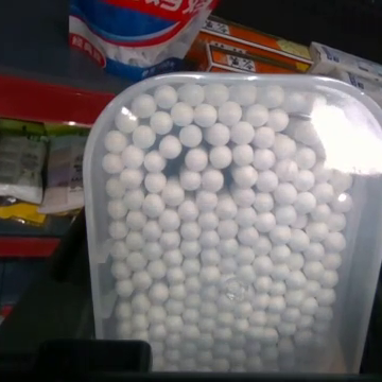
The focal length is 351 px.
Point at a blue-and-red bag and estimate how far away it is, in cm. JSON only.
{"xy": [138, 26], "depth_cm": 33.7}
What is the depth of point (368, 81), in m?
0.490
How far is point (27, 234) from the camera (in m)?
0.686
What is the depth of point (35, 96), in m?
0.348
